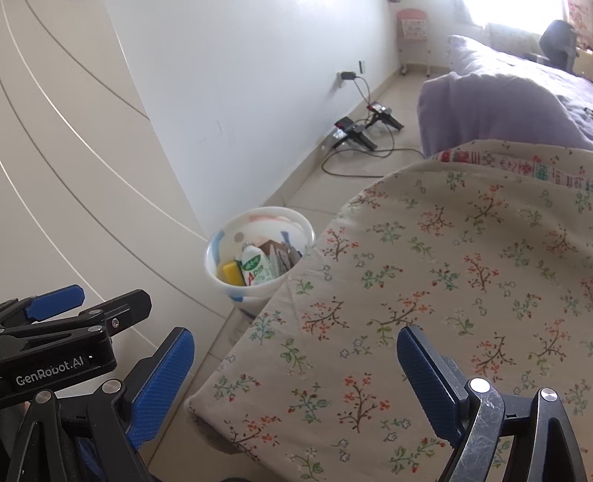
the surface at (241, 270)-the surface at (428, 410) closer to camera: surface at (428, 410)
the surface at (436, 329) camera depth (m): 0.25
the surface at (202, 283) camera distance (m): 0.54
